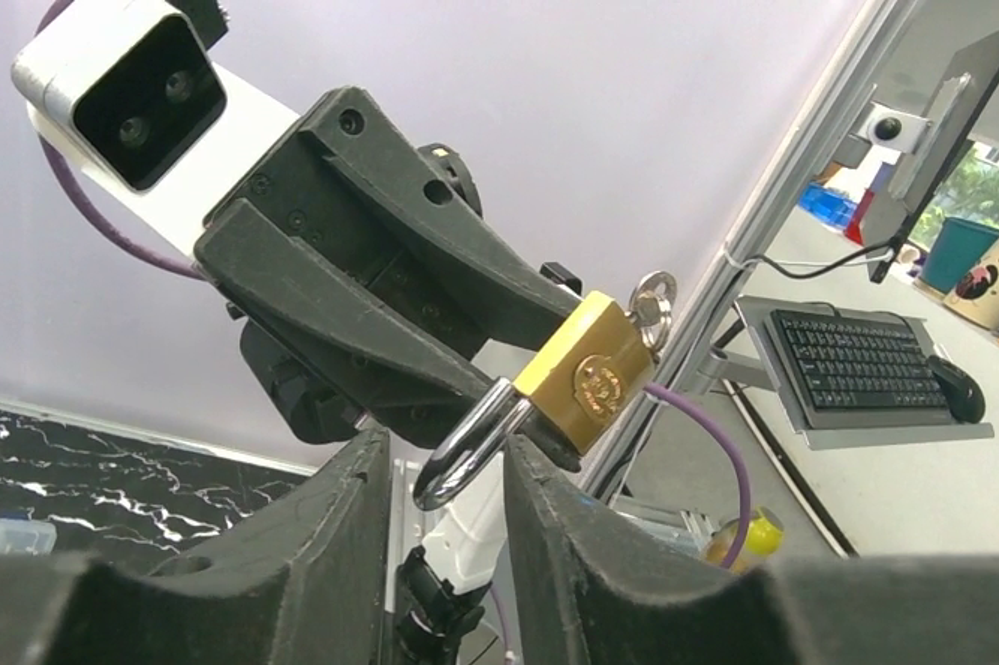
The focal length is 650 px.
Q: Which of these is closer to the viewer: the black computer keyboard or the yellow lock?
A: the yellow lock
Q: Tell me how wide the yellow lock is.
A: 0.031 m
